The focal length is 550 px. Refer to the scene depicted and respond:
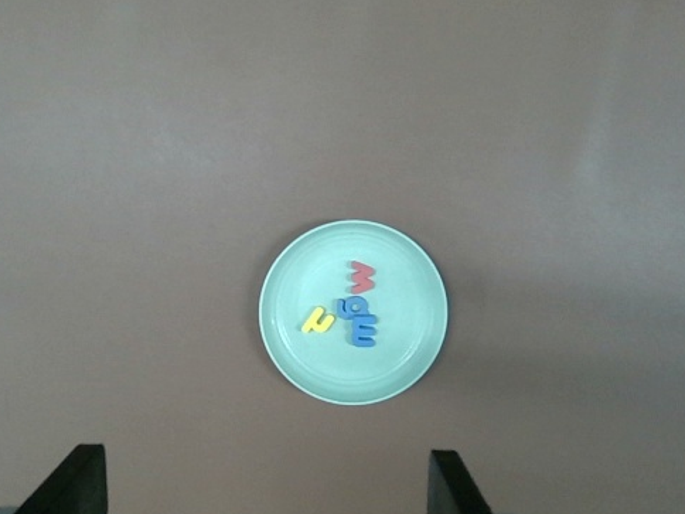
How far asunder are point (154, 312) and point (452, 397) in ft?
1.14

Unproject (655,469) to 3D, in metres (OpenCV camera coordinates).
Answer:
(0.357, 0.243, 0.643)

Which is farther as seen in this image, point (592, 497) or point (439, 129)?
point (592, 497)

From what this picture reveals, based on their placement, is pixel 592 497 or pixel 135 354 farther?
pixel 592 497

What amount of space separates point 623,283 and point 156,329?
20.50 inches

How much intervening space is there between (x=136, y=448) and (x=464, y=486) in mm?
577

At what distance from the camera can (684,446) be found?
2.109ft

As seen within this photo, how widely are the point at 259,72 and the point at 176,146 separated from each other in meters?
0.12

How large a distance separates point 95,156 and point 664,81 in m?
0.62

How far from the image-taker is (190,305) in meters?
0.60

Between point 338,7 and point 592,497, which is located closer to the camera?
point 338,7

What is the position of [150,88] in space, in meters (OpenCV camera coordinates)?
(-0.207, -0.182, 0.582)

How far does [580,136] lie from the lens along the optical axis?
60.9cm

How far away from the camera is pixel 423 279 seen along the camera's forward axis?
598mm

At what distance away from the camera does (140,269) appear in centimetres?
59.6

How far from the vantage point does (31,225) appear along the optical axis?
586 millimetres

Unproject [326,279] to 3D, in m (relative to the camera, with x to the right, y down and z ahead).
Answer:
(-0.019, 0.025, 0.603)

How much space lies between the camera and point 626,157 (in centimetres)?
61.3

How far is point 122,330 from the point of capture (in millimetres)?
600

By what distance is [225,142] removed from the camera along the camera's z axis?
1.936 feet

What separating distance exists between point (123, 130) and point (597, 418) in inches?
24.34
